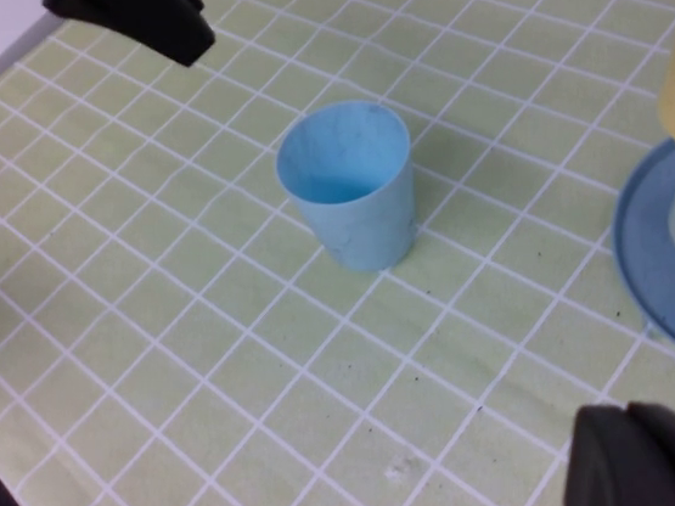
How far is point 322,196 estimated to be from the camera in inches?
18.99

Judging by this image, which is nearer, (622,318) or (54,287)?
(622,318)

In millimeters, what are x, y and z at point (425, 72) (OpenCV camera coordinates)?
(69, -143, 582)

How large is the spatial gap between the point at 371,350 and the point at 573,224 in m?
0.15

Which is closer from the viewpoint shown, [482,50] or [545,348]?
[545,348]

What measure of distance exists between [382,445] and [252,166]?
0.826ft

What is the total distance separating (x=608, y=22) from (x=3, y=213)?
20.06 inches

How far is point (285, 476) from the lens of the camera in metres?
0.44

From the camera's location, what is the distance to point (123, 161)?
61.9 centimetres

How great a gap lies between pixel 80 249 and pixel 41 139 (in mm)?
146

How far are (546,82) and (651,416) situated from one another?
0.47 m

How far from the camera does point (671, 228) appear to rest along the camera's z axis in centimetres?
36.2

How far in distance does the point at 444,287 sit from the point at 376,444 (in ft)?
0.36

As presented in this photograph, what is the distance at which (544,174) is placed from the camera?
501 mm

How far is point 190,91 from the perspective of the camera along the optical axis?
2.111 feet

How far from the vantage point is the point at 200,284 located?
0.53 meters

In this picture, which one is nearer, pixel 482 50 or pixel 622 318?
pixel 622 318

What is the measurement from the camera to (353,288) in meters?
0.49

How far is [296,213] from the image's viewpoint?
0.54m

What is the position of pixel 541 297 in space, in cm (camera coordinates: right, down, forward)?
(12.4, 2.7, 45.2)

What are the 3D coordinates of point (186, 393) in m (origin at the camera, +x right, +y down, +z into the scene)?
(-0.099, 0.093, 0.483)
